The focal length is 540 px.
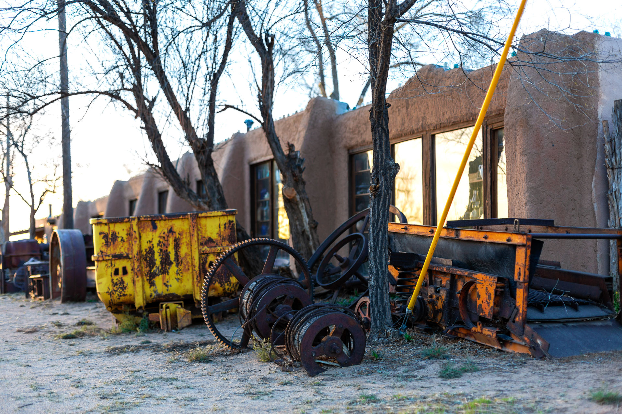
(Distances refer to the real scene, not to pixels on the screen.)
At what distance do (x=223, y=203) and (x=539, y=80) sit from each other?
17.7ft

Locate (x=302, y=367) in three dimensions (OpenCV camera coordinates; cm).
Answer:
(-7, 132, 441)

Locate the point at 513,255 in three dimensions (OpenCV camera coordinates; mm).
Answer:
(1651, 395, 4387)

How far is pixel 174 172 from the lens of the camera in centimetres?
896

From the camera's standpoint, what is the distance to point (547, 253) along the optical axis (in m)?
6.12

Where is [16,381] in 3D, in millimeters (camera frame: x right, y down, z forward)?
(-2436, 1444, 4457)

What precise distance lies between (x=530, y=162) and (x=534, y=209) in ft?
1.74

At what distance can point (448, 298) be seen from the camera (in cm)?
501

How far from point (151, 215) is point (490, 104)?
14.8ft

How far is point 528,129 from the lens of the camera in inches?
241

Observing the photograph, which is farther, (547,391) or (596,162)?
(596,162)

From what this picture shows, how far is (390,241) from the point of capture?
6207mm

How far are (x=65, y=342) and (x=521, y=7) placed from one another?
5.96 m

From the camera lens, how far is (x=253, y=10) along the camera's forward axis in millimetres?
7441

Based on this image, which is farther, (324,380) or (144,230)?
(144,230)

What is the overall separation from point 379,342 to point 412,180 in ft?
13.7

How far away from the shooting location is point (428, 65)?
7.71 metres

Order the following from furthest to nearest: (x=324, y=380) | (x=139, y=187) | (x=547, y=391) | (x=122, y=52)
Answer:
(x=139, y=187) > (x=122, y=52) > (x=324, y=380) > (x=547, y=391)

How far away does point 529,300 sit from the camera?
480cm

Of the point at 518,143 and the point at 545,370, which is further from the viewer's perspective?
the point at 518,143

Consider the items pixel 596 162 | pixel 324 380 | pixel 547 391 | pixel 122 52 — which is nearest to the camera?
pixel 547 391

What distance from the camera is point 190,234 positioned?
6828 mm

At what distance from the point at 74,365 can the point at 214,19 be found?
4.48m
